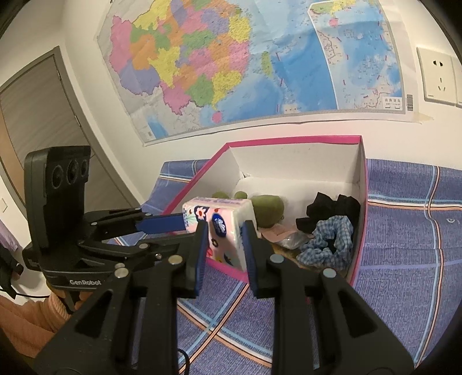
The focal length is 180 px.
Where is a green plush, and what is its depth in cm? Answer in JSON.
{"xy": [268, 207], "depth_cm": 27.0}
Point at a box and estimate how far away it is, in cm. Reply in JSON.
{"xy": [292, 168], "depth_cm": 35.0}
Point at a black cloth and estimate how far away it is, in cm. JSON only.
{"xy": [324, 207], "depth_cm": 23.6}
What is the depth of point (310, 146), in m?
0.289
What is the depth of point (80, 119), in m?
1.029
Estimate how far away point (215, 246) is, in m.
0.140
